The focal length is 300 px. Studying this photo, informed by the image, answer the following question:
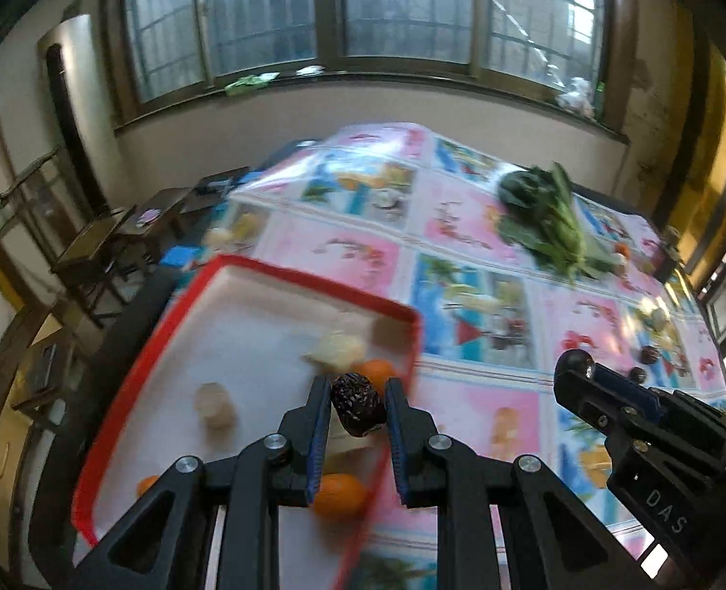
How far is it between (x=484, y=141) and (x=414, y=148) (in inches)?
31.44

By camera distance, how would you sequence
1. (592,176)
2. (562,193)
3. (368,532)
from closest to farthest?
(368,532) < (562,193) < (592,176)

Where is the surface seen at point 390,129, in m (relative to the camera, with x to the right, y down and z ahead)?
(0.044, -0.268, 0.425)

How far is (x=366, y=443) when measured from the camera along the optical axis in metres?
0.162

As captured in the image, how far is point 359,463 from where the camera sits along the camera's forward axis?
0.170 meters

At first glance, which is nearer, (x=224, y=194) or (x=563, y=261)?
(x=563, y=261)

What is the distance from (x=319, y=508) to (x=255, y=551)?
112 millimetres

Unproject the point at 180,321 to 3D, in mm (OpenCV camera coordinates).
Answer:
(-152, 21, 214)

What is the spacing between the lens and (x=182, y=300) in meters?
0.212

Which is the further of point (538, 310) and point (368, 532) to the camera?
point (538, 310)

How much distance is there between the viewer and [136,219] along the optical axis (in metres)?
0.919

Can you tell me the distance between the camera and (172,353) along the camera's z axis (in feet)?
0.674

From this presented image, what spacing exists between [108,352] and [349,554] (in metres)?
0.291

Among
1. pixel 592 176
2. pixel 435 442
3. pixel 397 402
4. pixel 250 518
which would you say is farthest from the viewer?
pixel 592 176

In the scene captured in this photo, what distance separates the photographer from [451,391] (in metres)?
0.207

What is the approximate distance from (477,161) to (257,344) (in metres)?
0.416

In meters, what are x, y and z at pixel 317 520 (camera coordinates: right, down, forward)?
(-0.028, 0.138, 0.143)

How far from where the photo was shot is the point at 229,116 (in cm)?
104.5

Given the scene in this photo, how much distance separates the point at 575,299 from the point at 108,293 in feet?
6.109

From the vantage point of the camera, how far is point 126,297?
121.3cm

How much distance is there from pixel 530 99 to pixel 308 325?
3.797ft

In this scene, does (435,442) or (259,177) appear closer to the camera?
(435,442)

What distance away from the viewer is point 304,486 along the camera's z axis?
0.204 ft
